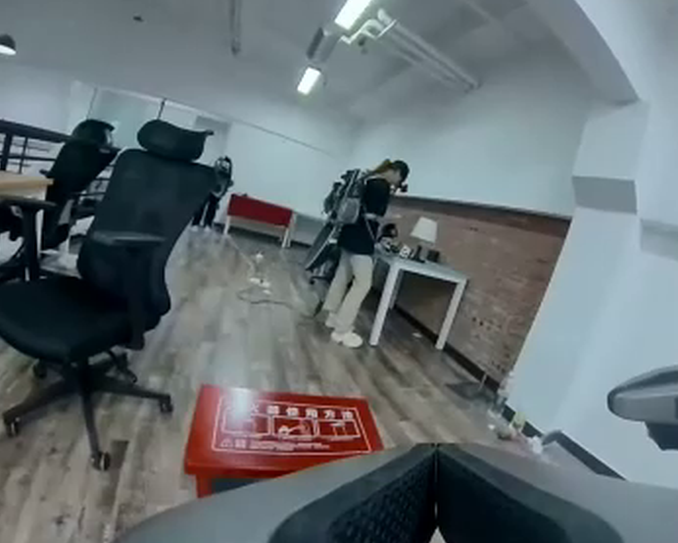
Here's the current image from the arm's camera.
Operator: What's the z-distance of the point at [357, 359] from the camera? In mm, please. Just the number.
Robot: 2099
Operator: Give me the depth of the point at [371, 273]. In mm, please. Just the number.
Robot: 2329
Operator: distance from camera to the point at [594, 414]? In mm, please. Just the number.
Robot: 1186
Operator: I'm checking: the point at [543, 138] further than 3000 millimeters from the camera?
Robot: no
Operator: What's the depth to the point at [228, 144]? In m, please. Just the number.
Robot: 5.913
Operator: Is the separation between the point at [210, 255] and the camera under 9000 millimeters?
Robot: yes
